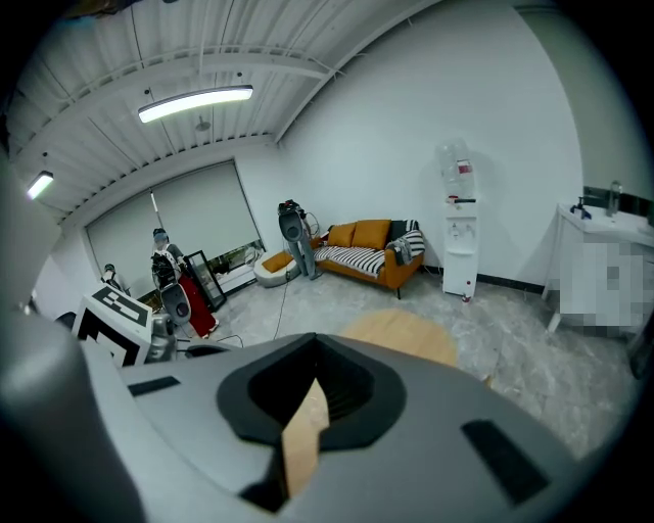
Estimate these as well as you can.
the depth at the surface at [333, 287] in feet?
6.6 feet

the depth at the surface at [258, 150] in feet?
8.6 feet

the depth at the surface at [413, 285] in feet?
5.0 feet

the depth at the surface at [355, 212] in feet?
7.0 feet

the depth at the surface at [435, 284] in feet?
4.6 feet

the depth at the surface at [226, 312] in feet?
7.2 feet

Give me the range from the camera to the surface at [323, 230]. (in feet)
9.5 feet

Tell me how far it is between the surface at [355, 212] and the surface at [258, 150]. (in feet)
7.8 feet

